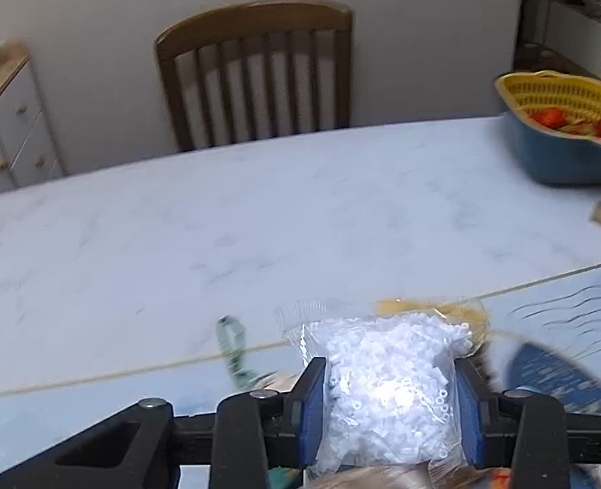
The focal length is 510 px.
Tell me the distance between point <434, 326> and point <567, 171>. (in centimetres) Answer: 41 centimetres
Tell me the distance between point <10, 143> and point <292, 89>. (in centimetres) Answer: 67 centimetres
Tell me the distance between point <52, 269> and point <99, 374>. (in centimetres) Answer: 15 centimetres
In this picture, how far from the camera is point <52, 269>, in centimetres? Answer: 47 centimetres
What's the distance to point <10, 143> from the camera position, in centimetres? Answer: 91 centimetres
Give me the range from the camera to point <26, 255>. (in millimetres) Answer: 493 millimetres
